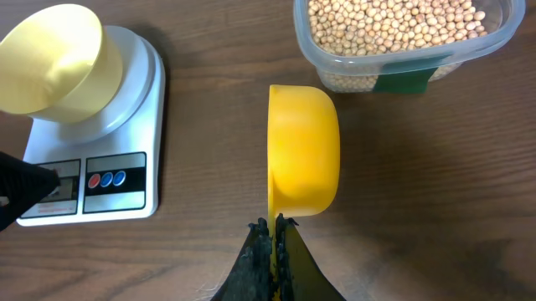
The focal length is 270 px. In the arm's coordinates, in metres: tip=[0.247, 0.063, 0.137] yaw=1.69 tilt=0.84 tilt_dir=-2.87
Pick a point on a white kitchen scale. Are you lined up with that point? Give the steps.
White kitchen scale: pixel (101, 150)
Going straight down, the gripper lands at: (294, 257)
Error right in the image ≈ -0.190 m
Error up in the image ≈ 0.099 m
Image right, in the arm's axes = (cos(yaw), sin(yaw)) = (cos(1.69), sin(1.69)) = (-0.119, 0.993)
Image up, in the arm's axes = (-sin(yaw), cos(yaw)) = (-0.993, -0.119)
Move = error right × image right + error up × image up = -0.190 × (-0.119, 0.993) + 0.099 × (-0.993, -0.119) = (-0.076, -0.200) m
Goal = tip + move = (0.247, 0.063) + (-0.076, -0.200) = (0.171, -0.137) m
Distance to move = √((-0.076)² + (-0.200)²) = 0.214 m
Lined up (within 0.02 m)? 0.214 ≥ 0.02, so no
